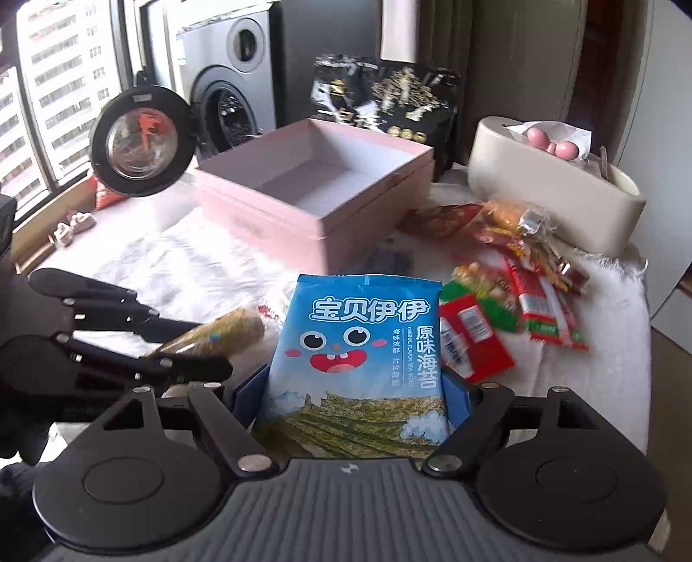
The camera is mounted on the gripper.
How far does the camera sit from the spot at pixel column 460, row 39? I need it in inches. 22.5 inches
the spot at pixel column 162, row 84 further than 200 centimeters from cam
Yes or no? No
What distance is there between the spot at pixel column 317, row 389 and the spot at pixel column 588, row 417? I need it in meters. 0.091 meters
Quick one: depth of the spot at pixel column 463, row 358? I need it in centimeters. 22.3 centimeters
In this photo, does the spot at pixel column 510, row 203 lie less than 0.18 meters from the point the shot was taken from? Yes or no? No
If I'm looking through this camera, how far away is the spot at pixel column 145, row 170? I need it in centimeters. 111.2 centimeters
